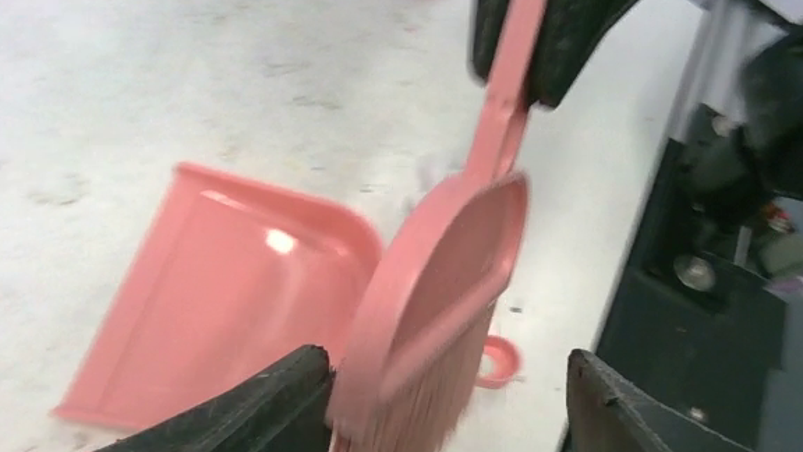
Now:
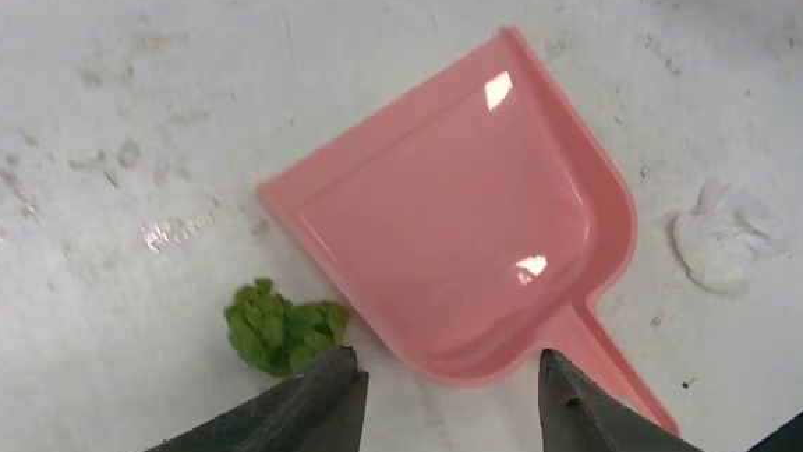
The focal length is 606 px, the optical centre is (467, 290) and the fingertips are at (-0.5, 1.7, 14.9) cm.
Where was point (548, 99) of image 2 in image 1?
[246, 191]
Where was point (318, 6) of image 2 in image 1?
[12, 251]
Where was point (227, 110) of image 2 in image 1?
out of view
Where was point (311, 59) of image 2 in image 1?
[33, 292]
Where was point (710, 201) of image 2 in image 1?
[428, 172]
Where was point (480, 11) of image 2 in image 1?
[149, 168]
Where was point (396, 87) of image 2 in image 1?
[120, 262]
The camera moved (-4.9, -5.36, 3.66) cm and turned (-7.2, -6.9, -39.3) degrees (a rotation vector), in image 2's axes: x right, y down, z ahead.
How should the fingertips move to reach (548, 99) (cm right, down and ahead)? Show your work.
In image 1: (246, 191)
Lens distortion: small
Without the rotation = (246, 191) rotated by (7.2, 6.9, 39.3) degrees = (451, 23)
Parallax in x = 451 - 548 = -97 px
Pixels from centre = 451 - 467 = -16 px
Depth = (focal length * move right - pixels from centre * move ahead) / parallax = (606 * (-4.9) - (-16) * 3.66) / (-97) = (-2969.4 - (-58.56)) / (-97) = -2910.84 / (-97) = 30.0 cm
Right of the camera = (x - centre x) * depth / focal length = (548 - 467) * 30.0 / 606 = 4.0 cm
Down from the camera = (y - centre y) * depth / focal length = (99 - 290) * 30.0 / 606 = -9.5 cm
Offset = (right, down, depth) - fingertips = (4.0, -9.5, 30.0) - (-0.5, 1.7, 14.9) = (4.5, -11.2, 15.1) cm
Between the fingers? no
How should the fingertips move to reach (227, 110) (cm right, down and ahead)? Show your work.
In image 1: out of view, so can't triangulate
Estimated depth ~ 24.7 cm
Right of the camera = (x - centre x) * depth / focal length = (227 - 467) * 24.7 / 606 = -9.8 cm
Down from the camera = (y - centre y) * depth / focal length = (110 - 290) * 24.7 / 606 = -7.3 cm
Offset = (right, down, depth) - fingertips = (-9.8, -7.3, 24.7) - (-0.5, 1.7, 14.9) = (-9.3, -9.0, 9.8) cm
Between the fingers? no
